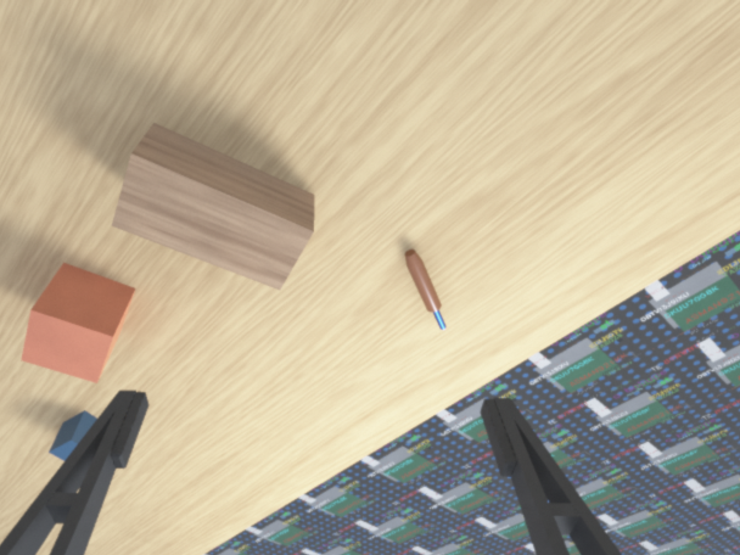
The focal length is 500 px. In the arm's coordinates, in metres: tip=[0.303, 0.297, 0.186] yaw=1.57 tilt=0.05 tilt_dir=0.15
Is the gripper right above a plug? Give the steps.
Plug: pixel (424, 285)
Spot straight below the gripper: (317, 162)
Gap right in the image ≈ 0.058 m
Gap up in the image ≈ -0.065 m
Image right, in the arm's axes = (cos(yaw), sin(yaw)) = (cos(1.57), sin(1.57)) = (0.001, 1.000)
Image up, in the arm's axes = (-sin(yaw), cos(yaw)) = (-1.000, 0.001)
Move = gap right × image right + gap up × image up = 0.058 × (0.001, 1.000) + (-0.065) × (-1.000, 0.001) = (0.065, 0.058) m
Target = tip + move = (0.303, 0.297) + (0.065, 0.058) = (0.368, 0.355) m
Length of the move = √(0.065² + 0.058²) = 0.087 m
Lined up (within 0.02 m)? 0.087 ≥ 0.02, so no
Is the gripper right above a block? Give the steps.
Block: pixel (213, 207)
Spot straight below the gripper: (317, 162)
Gap right in the image ≈ -0.043 m
Gap up in the image ≈ -0.006 m
Image right, in the arm's axes = (cos(yaw), sin(yaw)) = (cos(1.57), sin(1.57)) = (0.001, 1.000)
Image up, in the arm's axes = (-sin(yaw), cos(yaw)) = (-1.000, 0.001)
Move = gap right × image right + gap up × image up = -0.043 × (0.001, 1.000) + (-0.006) × (-1.000, 0.001) = (0.006, -0.043) m
Target = tip + move = (0.303, 0.297) + (0.006, -0.043) = (0.309, 0.254) m
Length of the move = √(0.006² + (-0.043)²) = 0.043 m
Lined up (within 0.02 m)? 0.043 ≥ 0.02, so no
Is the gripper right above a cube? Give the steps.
Cube: pixel (77, 323)
Spot straight below the gripper: (317, 162)
Gap right in the image ≈ -0.117 m
Gap up in the image ≈ -0.069 m
Image right, in the arm's axes = (cos(yaw), sin(yaw)) = (cos(1.57), sin(1.57)) = (0.001, 1.000)
Image up, in the arm's axes = (-sin(yaw), cos(yaw)) = (-1.000, 0.001)
Move = gap right × image right + gap up × image up = -0.117 × (0.001, 1.000) + (-0.069) × (-1.000, 0.001) = (0.069, -0.117) m
Target = tip + move = (0.303, 0.297) + (0.069, -0.117) = (0.372, 0.180) m
Length of the move = √(0.069² + (-0.117)²) = 0.136 m
Lined up (within 0.02 m)? 0.136 ≥ 0.02, so no
